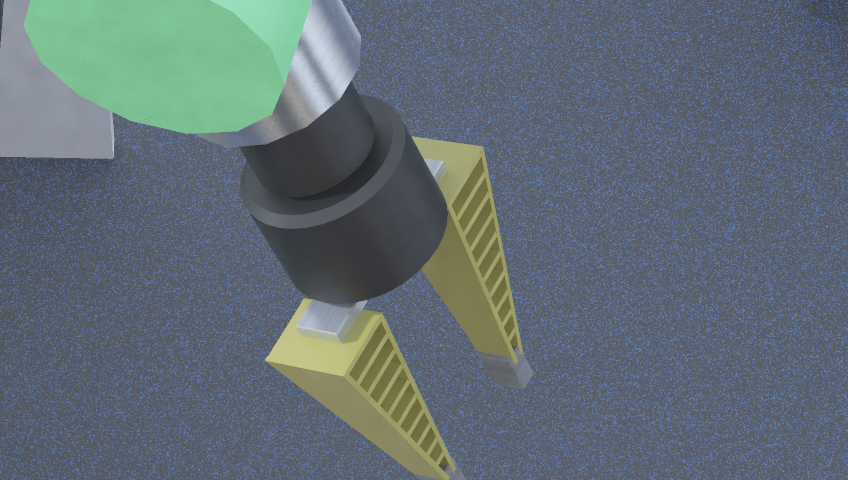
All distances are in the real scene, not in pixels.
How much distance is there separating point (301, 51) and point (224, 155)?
1528 millimetres

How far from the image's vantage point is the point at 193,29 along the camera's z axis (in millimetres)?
1018

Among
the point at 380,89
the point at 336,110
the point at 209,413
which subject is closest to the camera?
the point at 336,110

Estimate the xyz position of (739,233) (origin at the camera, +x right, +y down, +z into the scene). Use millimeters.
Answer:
(272, -6, 2573)

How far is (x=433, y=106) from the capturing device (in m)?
2.62

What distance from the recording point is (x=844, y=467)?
8.077 feet

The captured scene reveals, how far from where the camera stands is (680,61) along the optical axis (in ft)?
8.73

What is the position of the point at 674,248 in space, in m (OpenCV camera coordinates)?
(0.215, 0.007, 2.562)

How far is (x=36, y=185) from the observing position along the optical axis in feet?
8.41

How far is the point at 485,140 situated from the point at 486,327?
1371 mm

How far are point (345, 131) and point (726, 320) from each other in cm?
145.0

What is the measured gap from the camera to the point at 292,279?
3.811 feet

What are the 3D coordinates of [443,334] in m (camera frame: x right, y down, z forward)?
(0.016, 0.080, 2.509)

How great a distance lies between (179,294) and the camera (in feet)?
8.26

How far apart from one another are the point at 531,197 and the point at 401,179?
4.784 ft

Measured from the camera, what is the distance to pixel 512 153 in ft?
8.54

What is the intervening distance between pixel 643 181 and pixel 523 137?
11.2 cm

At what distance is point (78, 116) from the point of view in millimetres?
2524

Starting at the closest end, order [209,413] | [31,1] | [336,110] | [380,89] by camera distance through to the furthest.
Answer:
[31,1], [336,110], [209,413], [380,89]

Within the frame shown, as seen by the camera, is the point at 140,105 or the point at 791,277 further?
the point at 791,277

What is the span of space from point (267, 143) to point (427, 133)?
1528 mm

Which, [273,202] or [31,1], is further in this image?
[273,202]

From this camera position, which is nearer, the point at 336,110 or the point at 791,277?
the point at 336,110
